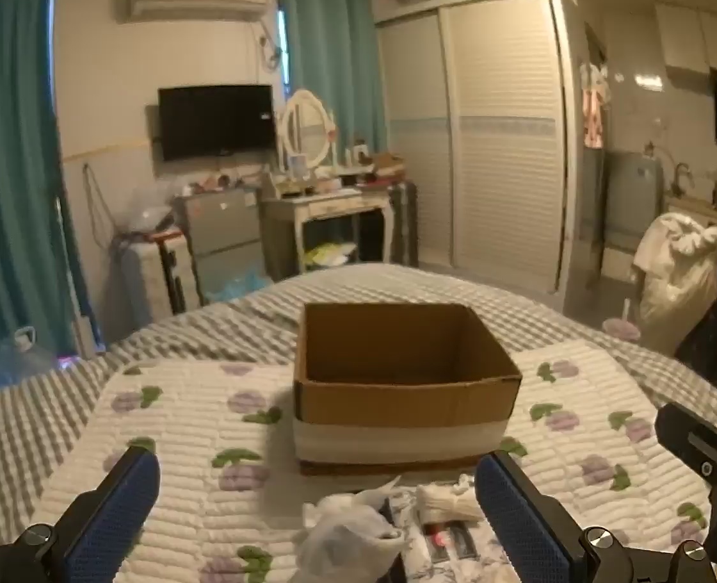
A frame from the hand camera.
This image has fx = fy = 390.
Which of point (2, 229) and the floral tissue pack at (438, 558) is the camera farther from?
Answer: point (2, 229)
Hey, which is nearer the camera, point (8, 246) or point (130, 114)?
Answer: point (8, 246)
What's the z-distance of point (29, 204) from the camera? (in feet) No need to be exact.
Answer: about 5ft
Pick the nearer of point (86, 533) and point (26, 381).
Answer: point (86, 533)
